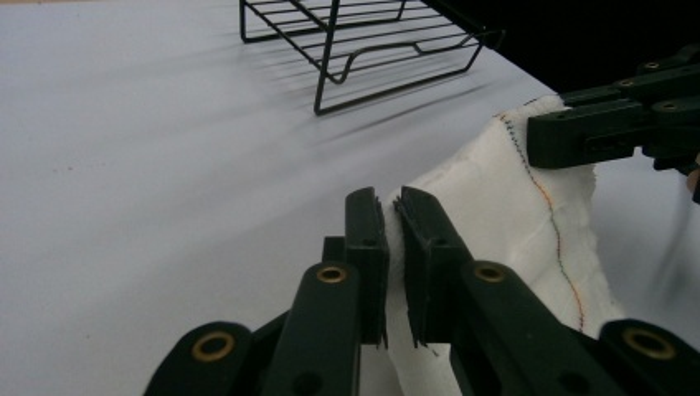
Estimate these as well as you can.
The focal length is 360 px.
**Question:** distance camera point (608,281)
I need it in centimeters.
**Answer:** The depth is 22.4 cm.

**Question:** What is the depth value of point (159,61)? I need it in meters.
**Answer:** The depth is 0.260 m.

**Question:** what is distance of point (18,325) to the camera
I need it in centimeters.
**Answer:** 13.6 cm, roughly.

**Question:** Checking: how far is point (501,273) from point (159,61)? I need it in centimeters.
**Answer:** It's about 28.0 cm.

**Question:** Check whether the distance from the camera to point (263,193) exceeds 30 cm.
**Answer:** Nope

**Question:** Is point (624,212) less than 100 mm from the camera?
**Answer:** Nope

